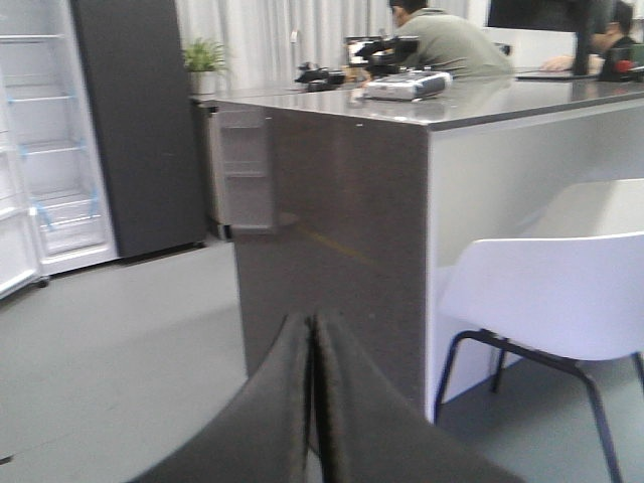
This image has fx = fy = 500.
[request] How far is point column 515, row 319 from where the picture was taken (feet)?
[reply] 3.3 feet
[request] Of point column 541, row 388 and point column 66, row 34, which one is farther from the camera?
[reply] Point column 66, row 34
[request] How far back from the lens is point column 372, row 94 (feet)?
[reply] 4.1 feet
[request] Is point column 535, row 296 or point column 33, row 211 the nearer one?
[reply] Point column 535, row 296
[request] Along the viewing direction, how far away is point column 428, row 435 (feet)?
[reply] 0.2 feet
